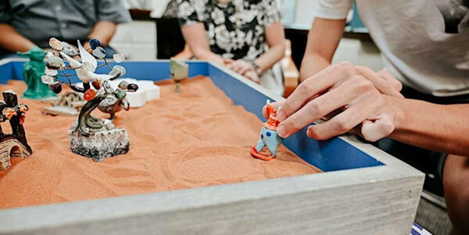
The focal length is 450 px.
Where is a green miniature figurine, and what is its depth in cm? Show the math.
Location: (35, 75)
Endpoints: (31, 48), (38, 99)
Apparent size = √((38 - 31)² + (99 - 48)²) = 51 px
Actual size ≈ 9.4 cm
Depth = focal length × actual size / apparent size = 450 × 9.4 / 51 = 82.9 cm
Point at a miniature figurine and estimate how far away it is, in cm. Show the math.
Location: (87, 124)
Endpoints: (69, 45), (108, 156)
Apparent size = √((108 - 69)² + (156 - 45)²) = 118 px
Actual size ≈ 14.2 cm
Depth = focal length × actual size / apparent size = 450 × 14.2 / 118 = 54.2 cm
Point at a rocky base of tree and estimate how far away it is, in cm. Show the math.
Location: (100, 142)
Endpoints: (70, 142), (129, 141)
Apparent size = √((129 - 70)² + (142 - 141)²) = 59 px
Actual size ≈ 7.2 cm
Depth = focal length × actual size / apparent size = 450 × 7.2 / 59 = 54.9 cm
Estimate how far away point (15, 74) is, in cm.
95.7
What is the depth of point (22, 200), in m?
0.44
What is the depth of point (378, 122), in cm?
48.7
